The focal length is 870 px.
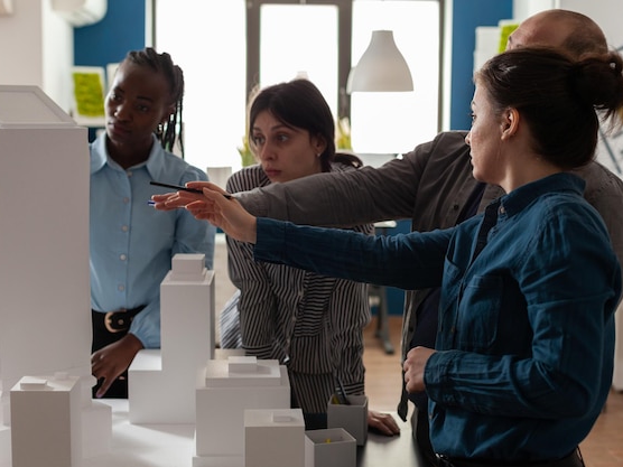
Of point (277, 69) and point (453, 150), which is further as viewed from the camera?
point (277, 69)

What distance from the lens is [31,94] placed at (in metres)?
1.59

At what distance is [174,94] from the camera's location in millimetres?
2099

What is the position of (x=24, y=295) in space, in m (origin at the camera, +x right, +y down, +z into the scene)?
(-0.50, 0.11, 1.49)

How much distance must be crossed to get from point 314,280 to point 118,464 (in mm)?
633

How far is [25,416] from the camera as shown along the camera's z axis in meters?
1.26

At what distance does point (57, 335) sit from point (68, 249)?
0.50 ft

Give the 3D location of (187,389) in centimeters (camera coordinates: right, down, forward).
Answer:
(-25, 31, 173)

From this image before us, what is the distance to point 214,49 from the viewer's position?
19.9ft

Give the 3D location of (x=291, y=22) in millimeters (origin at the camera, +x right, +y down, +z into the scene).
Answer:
(-138, -1478, 6081)

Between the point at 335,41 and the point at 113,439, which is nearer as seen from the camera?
the point at 113,439

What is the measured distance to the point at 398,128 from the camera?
6.20 m

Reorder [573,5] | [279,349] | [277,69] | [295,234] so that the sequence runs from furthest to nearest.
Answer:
1. [277,69]
2. [573,5]
3. [279,349]
4. [295,234]

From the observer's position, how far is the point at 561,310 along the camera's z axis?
100 centimetres

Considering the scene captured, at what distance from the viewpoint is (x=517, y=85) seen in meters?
1.13

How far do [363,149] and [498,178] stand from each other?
502 cm

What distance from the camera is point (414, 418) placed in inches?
63.9

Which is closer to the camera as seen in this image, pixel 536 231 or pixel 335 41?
pixel 536 231

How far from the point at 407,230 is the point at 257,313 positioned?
13.3 ft

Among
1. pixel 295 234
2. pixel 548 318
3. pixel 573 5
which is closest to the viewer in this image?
pixel 548 318

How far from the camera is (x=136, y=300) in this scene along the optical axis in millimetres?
2011

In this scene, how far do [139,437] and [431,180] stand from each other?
75 centimetres

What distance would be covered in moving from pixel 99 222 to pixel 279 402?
0.77 meters
